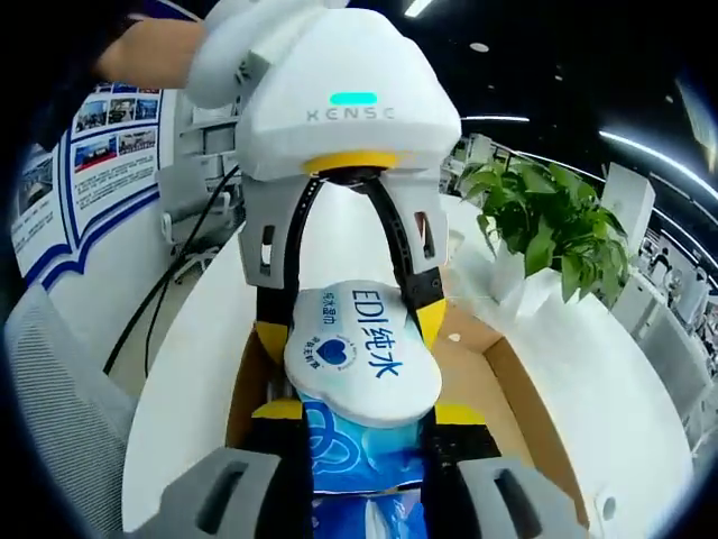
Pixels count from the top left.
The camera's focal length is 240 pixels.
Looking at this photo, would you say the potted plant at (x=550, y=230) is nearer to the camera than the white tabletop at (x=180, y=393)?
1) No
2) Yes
1)
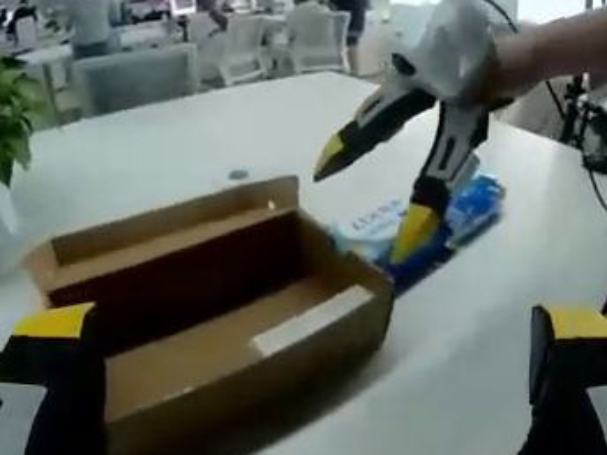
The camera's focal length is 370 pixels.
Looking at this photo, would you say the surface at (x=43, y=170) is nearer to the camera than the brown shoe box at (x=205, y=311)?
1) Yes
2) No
2)
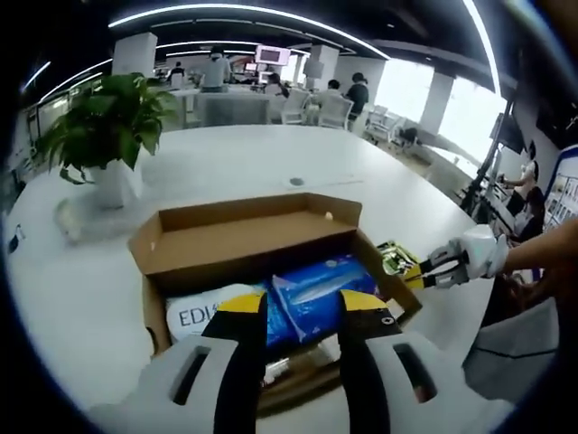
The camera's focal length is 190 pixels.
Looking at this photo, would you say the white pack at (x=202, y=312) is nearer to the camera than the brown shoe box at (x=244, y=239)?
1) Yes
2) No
1)
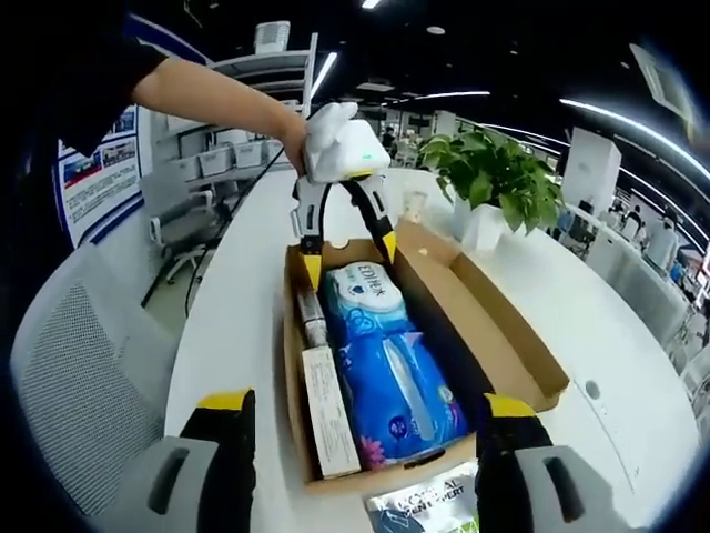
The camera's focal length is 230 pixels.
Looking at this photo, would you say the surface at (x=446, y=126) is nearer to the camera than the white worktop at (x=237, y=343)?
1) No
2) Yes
1)
